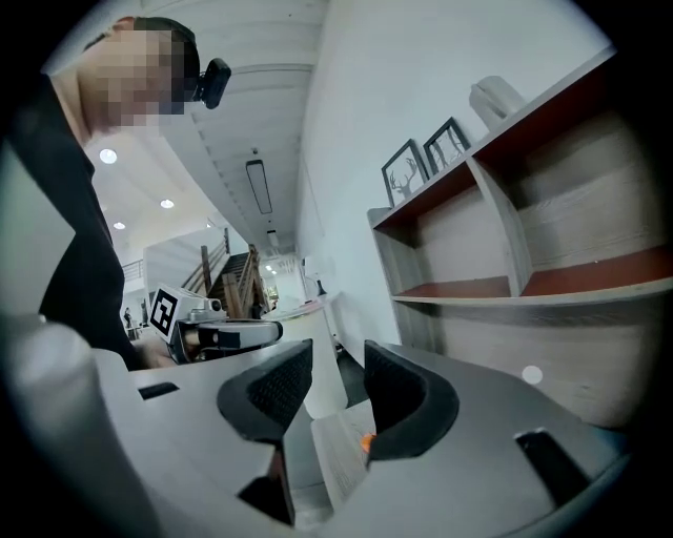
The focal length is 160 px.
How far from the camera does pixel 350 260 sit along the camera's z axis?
99.4cm

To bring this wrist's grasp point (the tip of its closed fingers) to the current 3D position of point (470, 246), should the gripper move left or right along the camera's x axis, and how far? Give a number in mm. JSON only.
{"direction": "right", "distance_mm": 312}

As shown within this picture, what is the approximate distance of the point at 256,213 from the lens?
9.427ft

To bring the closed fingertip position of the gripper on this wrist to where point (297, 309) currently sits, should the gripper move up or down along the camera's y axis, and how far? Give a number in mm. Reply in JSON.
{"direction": "down", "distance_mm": 167}

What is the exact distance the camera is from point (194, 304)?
180mm

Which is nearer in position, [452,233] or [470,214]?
[470,214]

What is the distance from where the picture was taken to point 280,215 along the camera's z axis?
3204mm

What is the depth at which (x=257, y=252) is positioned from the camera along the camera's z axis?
14.338ft

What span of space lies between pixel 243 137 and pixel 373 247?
6.044 ft

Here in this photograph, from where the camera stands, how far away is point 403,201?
311 mm

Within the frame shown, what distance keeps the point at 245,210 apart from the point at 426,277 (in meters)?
3.166

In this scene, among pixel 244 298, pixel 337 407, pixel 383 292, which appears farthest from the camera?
pixel 244 298

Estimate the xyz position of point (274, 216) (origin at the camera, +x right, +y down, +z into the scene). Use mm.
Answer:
(-1334, -1087, 3181)

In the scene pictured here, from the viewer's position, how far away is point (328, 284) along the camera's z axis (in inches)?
59.53

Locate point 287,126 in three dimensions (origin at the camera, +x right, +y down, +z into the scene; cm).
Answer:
(-53.2, -151.0, 132.3)

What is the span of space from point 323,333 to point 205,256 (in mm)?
4404

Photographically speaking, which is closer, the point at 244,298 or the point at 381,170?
the point at 381,170

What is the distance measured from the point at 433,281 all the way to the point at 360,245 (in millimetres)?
462

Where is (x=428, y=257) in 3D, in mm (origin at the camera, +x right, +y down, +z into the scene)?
(267, -29, 429)

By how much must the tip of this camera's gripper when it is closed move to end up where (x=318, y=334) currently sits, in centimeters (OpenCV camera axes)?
(-10.2, 32.4, 74.4)

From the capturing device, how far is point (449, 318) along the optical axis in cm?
38.7

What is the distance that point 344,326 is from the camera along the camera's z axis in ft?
4.778

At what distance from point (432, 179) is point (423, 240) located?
0.235 metres

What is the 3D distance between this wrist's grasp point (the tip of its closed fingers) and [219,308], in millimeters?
214

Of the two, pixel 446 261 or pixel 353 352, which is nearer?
pixel 446 261

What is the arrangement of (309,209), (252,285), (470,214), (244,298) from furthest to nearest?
(252,285), (244,298), (309,209), (470,214)

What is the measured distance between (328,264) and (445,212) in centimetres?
123.5
